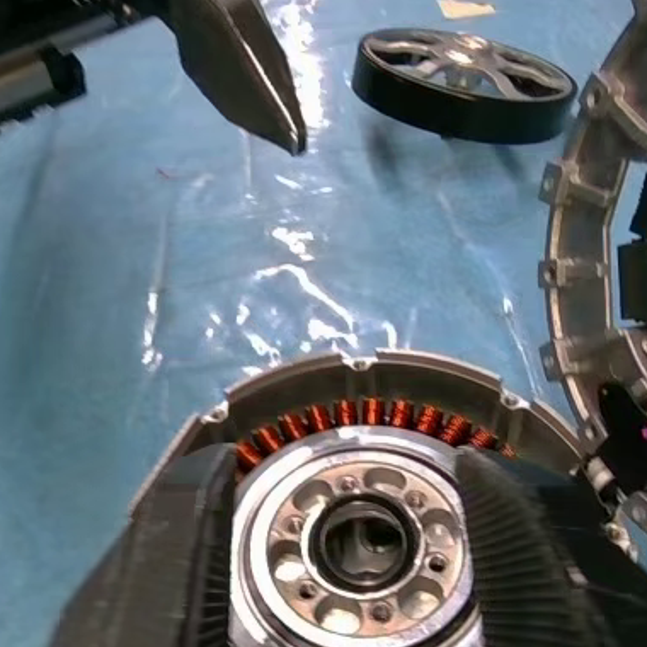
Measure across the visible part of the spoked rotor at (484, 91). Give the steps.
Real size ~ 8.2 cm
Edge pixels: (354, 64), (567, 109)
Apparent size = sqrt((567 - 354)**2 + (109 - 64)**2) = 218 px
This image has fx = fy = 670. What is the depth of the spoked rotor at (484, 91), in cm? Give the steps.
Distance = focal length * real size / apparent size = 670 * 8.2 / 218 = 25.2 cm
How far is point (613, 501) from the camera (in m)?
0.119
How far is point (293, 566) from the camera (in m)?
0.130
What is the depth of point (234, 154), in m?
0.285
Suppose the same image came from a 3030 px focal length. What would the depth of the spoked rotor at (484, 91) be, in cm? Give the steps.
Distance = focal length * real size / apparent size = 3030 * 8.2 / 218 = 114.0 cm
